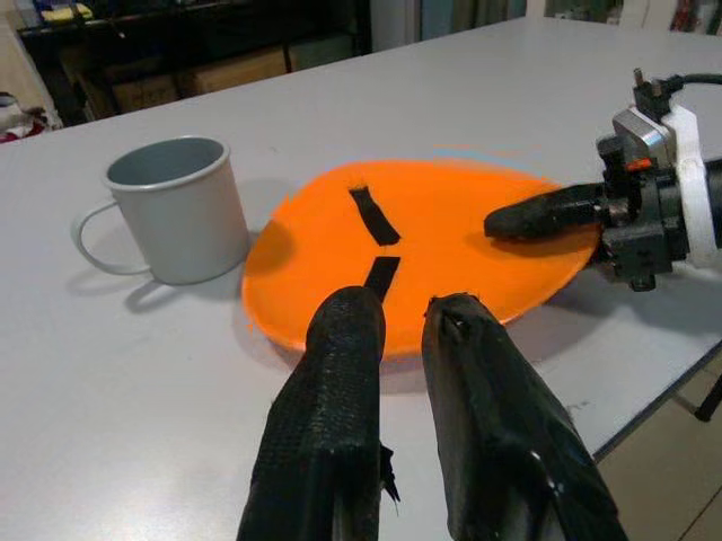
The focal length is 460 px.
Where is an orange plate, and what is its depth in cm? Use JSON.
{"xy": [314, 248], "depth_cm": 32.7}
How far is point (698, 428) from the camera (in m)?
0.934
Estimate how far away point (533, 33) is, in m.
0.860
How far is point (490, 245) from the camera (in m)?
0.303
